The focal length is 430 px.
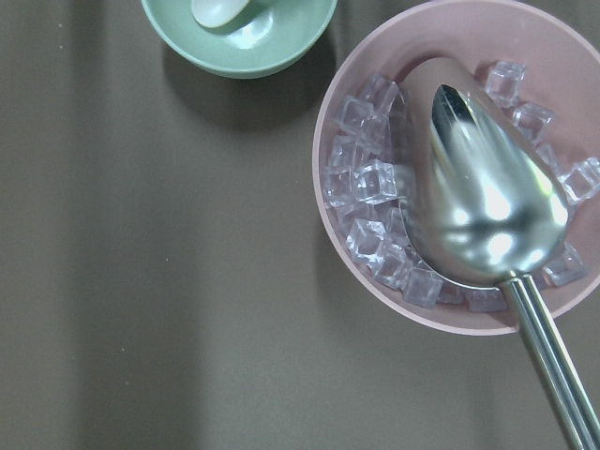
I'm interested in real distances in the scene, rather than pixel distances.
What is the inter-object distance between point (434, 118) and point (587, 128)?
0.344ft

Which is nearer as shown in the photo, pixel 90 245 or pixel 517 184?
pixel 517 184

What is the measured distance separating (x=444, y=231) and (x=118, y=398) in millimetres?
268

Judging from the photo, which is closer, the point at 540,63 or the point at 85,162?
the point at 540,63

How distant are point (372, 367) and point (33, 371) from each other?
259 mm

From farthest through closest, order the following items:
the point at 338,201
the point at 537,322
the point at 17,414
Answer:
the point at 17,414 → the point at 338,201 → the point at 537,322

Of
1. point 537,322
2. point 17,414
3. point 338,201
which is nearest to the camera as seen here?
point 537,322

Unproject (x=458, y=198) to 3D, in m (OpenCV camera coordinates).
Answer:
(0.094, -0.015, 0.258)

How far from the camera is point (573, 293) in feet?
0.85

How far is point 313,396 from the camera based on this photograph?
33.7 cm

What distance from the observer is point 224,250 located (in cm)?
33.8

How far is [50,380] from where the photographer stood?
0.33 meters

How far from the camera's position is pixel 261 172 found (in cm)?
34.2

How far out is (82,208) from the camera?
1.094 ft

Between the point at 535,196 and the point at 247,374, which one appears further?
the point at 247,374

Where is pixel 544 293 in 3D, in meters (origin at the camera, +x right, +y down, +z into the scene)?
(0.152, 0.044, 0.270)

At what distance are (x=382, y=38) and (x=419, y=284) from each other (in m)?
0.15

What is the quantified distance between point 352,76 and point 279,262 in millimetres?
149

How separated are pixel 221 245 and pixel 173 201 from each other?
0.05m

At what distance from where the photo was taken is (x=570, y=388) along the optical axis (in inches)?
8.82

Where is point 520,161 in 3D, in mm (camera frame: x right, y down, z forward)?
(128, -36, 253)

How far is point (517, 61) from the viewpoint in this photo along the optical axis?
0.977 ft

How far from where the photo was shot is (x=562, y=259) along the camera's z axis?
0.880ft
